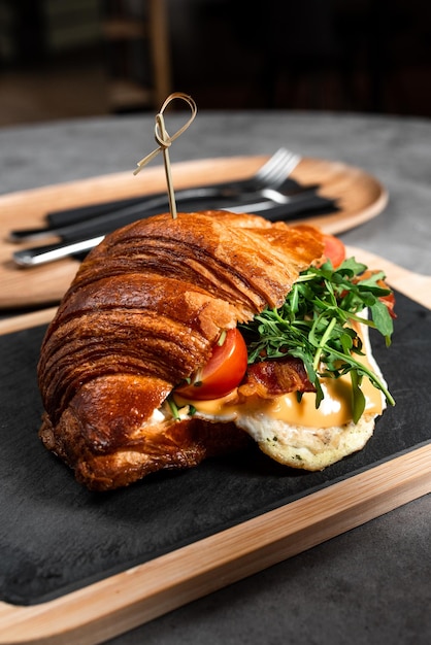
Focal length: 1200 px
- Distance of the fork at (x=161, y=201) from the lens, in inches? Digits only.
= 29.0
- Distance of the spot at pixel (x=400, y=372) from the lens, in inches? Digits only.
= 21.9
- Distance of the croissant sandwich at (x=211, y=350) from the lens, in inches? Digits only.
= 19.3
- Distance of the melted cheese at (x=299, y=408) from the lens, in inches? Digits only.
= 19.3
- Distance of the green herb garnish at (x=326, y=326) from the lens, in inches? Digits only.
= 20.3
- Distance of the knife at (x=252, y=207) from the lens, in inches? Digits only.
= 28.7
